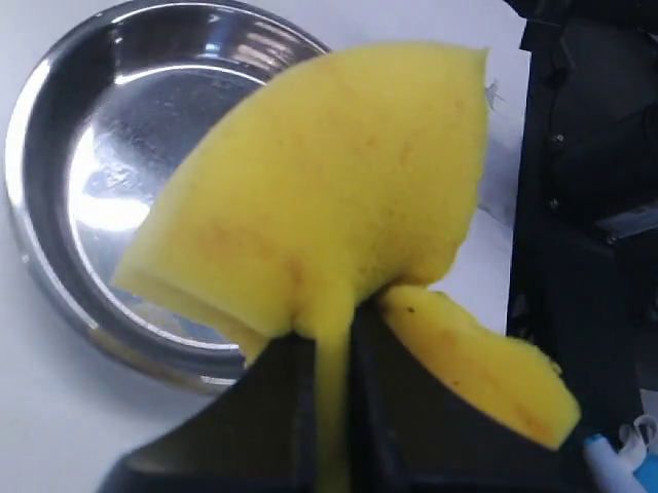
The estimated depth of the squeezed sponge at (329, 196) from the camera is 10.1 centimeters.
The spot at pixel (572, 77) lies at roughly 55.5 centimeters from the camera.
The image puts the plate at (41, 248) at a depth of 22.7 centimeters.
Measured from the camera, the spot at pixel (81, 381) is 25.3 centimeters away.
Measured from the camera, the spot at pixel (295, 250) is 9.8 centimeters away.
Along the camera's viewing axis, the spot at pixel (382, 336) is 9.8 centimeters out.
Given the spot at pixel (637, 123) and the spot at pixel (108, 250), the farther one from the lens is the spot at pixel (637, 123).
From the lens, the spot at pixel (139, 212) is about 28.4 centimeters away.
